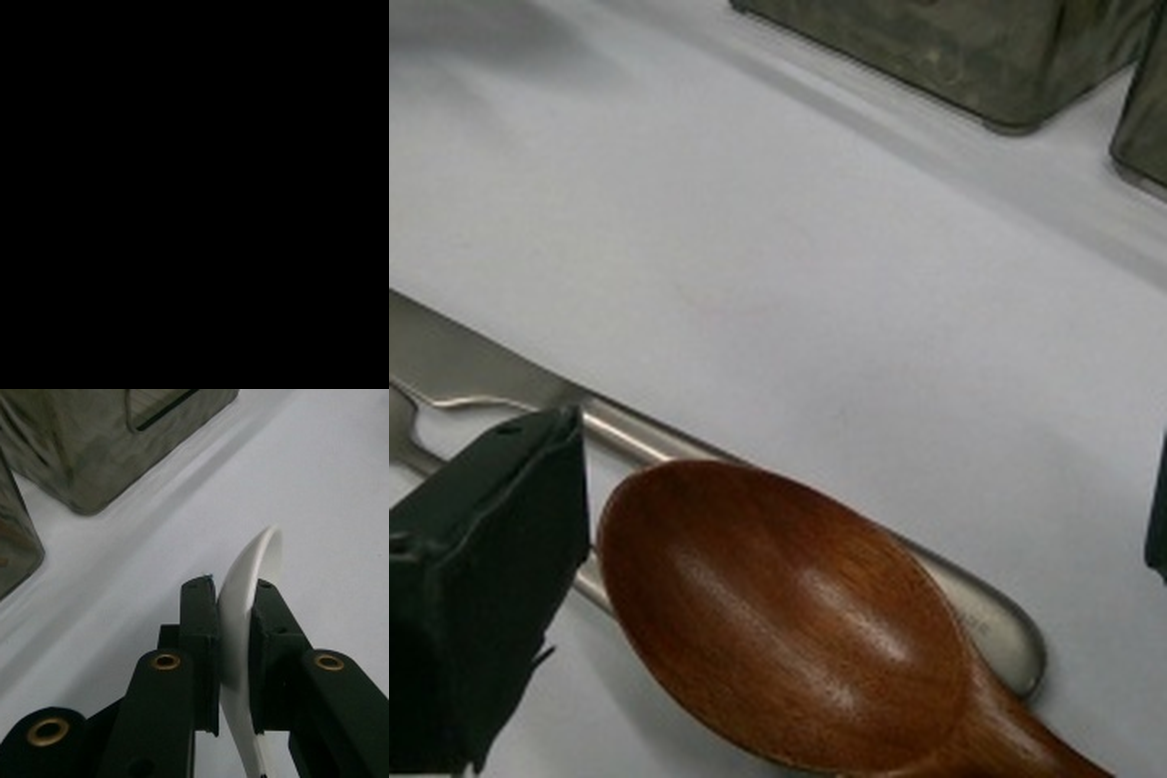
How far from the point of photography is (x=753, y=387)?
0.537 feet

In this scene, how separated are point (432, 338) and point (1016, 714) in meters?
0.153

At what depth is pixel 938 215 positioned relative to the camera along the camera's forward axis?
7.72 inches

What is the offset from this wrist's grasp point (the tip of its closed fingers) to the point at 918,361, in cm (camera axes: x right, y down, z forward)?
(2.1, -1.3, 5.2)

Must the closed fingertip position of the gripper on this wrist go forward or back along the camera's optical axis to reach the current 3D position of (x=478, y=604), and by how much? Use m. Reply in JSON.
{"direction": "back", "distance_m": 0.049}

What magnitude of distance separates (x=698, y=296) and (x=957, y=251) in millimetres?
70

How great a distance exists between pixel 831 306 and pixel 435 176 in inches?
5.62

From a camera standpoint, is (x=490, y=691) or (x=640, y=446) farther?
(x=640, y=446)

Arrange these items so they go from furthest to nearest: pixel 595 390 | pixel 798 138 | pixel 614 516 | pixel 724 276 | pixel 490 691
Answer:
pixel 798 138
pixel 724 276
pixel 595 390
pixel 614 516
pixel 490 691

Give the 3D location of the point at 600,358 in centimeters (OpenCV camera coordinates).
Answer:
(-4.3, -0.8, 17.4)

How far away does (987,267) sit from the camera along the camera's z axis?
182 mm

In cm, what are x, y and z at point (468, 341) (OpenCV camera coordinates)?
(-7.6, -1.2, 17.4)

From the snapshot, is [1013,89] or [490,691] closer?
[490,691]

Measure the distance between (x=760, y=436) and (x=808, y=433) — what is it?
1.1cm

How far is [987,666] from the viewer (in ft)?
0.354

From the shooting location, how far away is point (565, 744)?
11.9 centimetres

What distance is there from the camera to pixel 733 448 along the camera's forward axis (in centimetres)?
15.3

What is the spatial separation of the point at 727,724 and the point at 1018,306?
0.118 metres

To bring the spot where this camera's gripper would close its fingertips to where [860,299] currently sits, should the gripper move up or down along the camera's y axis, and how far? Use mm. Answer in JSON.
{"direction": "up", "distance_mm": 29}

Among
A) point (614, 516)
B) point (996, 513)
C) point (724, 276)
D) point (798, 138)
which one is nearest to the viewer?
point (614, 516)

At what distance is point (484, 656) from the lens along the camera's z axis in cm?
6.4

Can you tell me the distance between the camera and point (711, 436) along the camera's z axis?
0.156 metres

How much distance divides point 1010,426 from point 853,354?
0.039 metres

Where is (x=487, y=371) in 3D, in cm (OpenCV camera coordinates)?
(-6.8, -0.4, 16.8)

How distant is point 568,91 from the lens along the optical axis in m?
0.256

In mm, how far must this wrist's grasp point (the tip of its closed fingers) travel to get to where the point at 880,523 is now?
35
